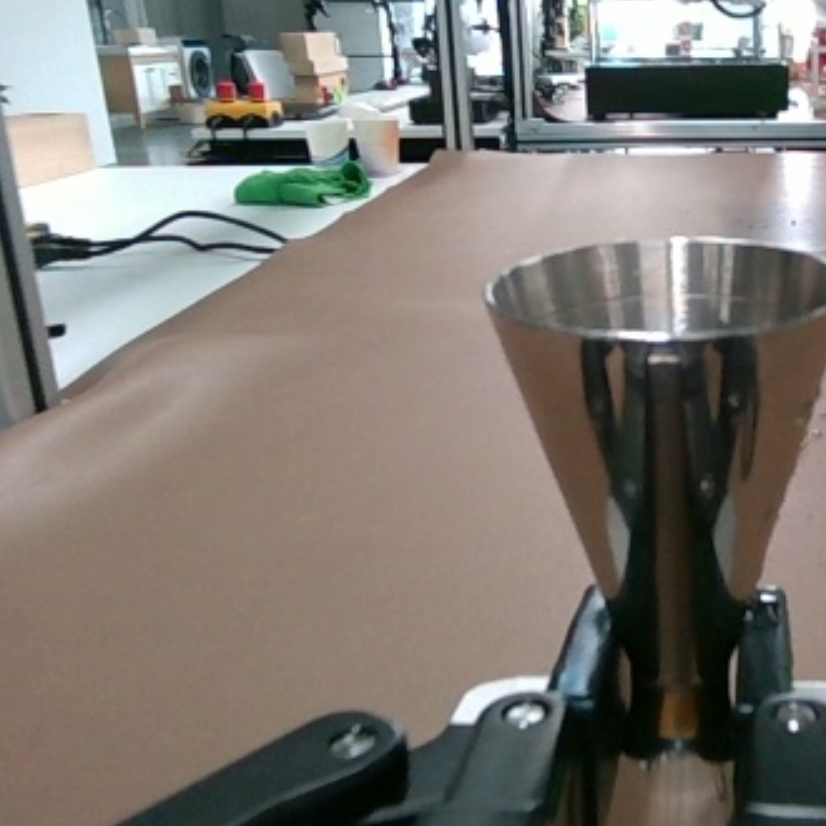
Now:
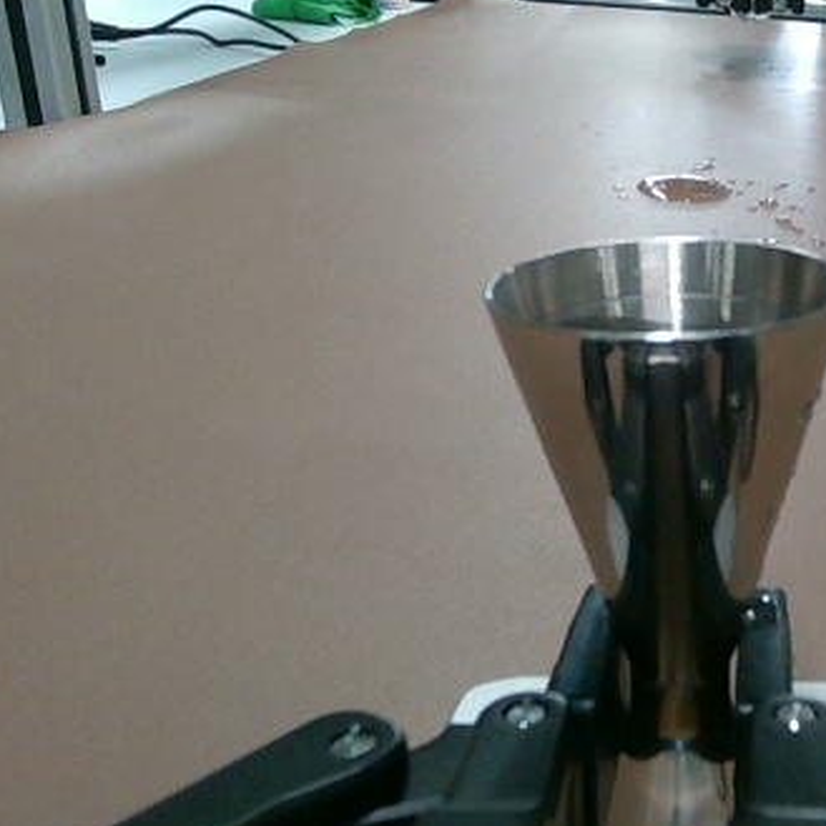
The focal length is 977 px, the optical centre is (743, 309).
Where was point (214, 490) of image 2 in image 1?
out of view
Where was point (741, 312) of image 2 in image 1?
moved
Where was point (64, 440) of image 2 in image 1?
out of view
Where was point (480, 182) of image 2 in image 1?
[513, 454]
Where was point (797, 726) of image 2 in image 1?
on the gripper
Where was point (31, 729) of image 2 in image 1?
out of view
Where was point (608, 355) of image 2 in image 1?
moved
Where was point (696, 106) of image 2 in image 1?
hidden
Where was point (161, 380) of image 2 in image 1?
out of view
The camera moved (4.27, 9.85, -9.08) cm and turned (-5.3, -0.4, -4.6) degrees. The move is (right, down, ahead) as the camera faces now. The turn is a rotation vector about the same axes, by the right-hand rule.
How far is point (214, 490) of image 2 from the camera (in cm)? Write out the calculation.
Same point in image 1: out of view, so can't triangulate
Estimated depth ≈ 28.0 cm
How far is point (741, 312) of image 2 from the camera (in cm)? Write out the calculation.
Same point in image 1: it moved, so can't triangulate
Estimated depth ≈ 14.2 cm
